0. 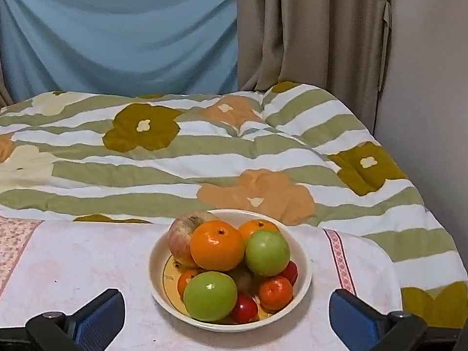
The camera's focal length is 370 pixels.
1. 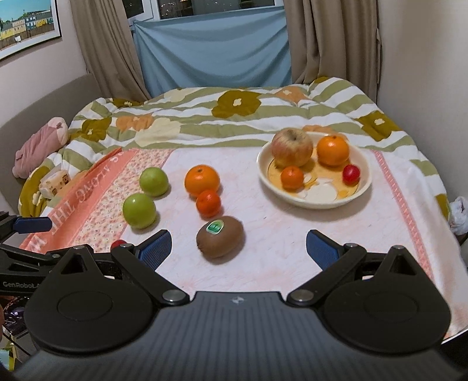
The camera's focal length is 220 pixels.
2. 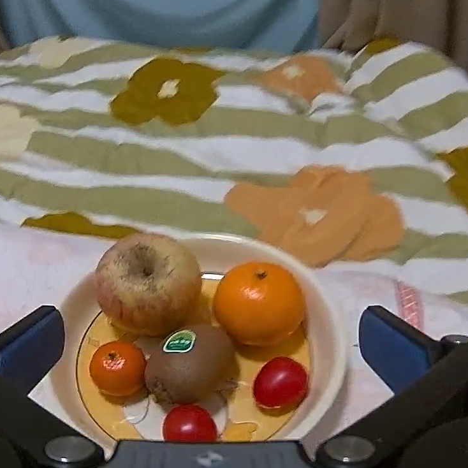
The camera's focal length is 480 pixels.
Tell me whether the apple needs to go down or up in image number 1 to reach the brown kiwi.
Down.
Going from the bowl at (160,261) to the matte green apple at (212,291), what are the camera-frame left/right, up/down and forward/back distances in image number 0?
Right by 0.069 m, down by 0.018 m, back by 0.092 m.
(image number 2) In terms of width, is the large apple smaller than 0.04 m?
No.
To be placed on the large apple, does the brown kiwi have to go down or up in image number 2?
Up.
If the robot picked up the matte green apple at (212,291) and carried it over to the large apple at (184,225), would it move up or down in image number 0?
Up.
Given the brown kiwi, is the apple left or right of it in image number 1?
Right.
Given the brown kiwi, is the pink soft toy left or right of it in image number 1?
Left.
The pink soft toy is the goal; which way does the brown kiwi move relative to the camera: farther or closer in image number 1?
Farther.
